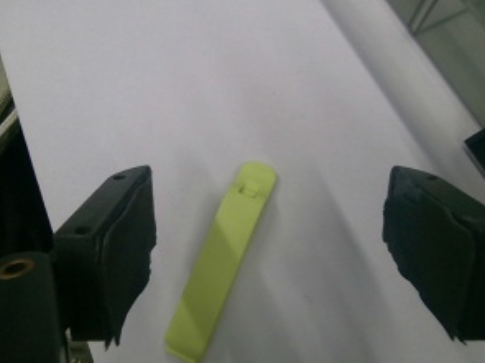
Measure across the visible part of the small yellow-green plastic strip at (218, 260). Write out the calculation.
Physical span ≈ 1.5 cm
Opposite edges: (199, 252), (239, 269)
Span in pixels = √((239 − 199)² + (269 − 252)²) = 43 px
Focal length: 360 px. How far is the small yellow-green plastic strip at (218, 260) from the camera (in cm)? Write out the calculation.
Depth = focal length × physical span / span in pixels = 360 × 1.5 / 43 = 12.6 cm
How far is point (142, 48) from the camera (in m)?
0.147
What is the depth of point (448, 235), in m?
0.071
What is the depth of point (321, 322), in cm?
11.5
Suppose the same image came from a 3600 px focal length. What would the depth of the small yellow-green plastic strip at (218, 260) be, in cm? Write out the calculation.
Depth = focal length × physical span / span in pixels = 3600 × 1.5 / 43 = 125.6 cm
